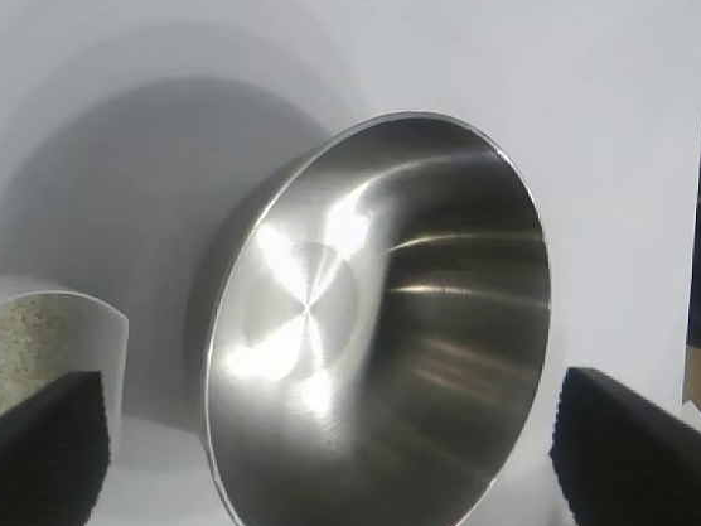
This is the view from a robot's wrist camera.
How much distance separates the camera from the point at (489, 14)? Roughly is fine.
Estimated at 17 in.
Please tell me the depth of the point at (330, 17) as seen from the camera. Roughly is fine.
15 in or so.
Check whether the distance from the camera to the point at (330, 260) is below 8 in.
Nope.
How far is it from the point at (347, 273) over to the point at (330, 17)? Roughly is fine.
About 6 in.
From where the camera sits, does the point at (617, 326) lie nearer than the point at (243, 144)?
Nope.
